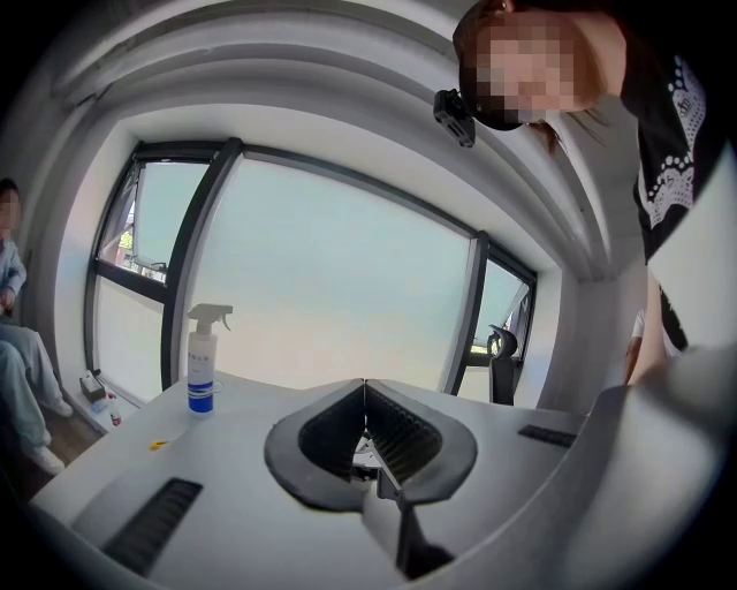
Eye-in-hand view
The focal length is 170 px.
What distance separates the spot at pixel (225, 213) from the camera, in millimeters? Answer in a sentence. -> The camera is separated from the spot at pixel (225, 213) by 676 millimeters.
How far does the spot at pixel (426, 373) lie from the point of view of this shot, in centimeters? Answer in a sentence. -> The spot at pixel (426, 373) lies at roughly 100.8 centimeters from the camera.
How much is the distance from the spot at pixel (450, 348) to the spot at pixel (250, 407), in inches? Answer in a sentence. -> The spot at pixel (450, 348) and the spot at pixel (250, 407) sit about 43.1 inches from each other.
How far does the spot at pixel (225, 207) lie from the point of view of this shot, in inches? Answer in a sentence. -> The z-distance from the camera to the spot at pixel (225, 207) is 26.5 inches.
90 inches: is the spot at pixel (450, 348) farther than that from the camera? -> No.
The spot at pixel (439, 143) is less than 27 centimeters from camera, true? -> No.
